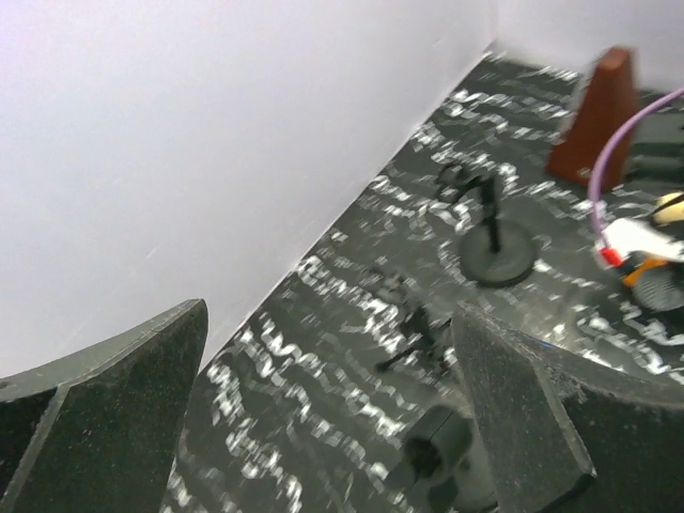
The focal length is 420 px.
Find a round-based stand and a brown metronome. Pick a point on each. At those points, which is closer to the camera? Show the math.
Round-based stand: pixel (499, 269), depth ≈ 61.9 cm
Brown metronome: pixel (604, 100), depth ≈ 53.9 cm
Depths: 53.9 < 61.9
Closer: brown metronome
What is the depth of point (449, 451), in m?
0.31
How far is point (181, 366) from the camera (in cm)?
12.5
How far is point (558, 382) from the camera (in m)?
0.08
